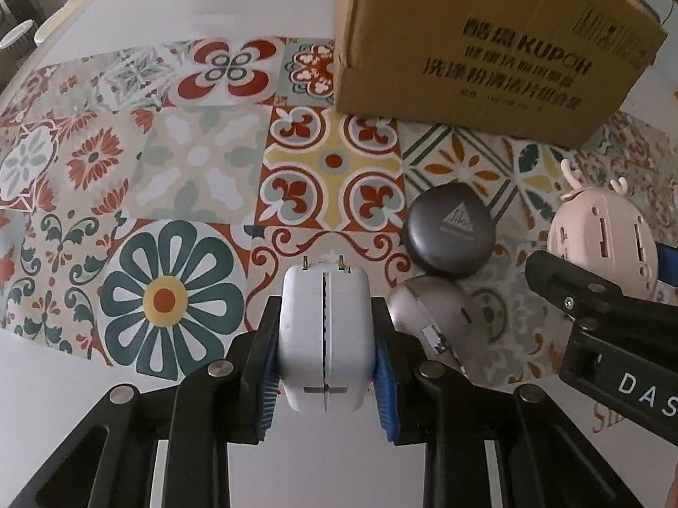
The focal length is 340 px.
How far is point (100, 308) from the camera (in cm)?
15.7
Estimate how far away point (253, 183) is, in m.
0.200
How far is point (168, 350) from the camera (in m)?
0.152
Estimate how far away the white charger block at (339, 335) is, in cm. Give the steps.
True size ≈ 2.7 cm
Endpoints: (280, 338), (373, 334)
Size in pixels = sqrt((373 - 280)^2 + (338 - 334)^2) = 93 px
Depth = focal length * true size / size in pixels = 340 * 2.7 / 93 = 9.9 cm
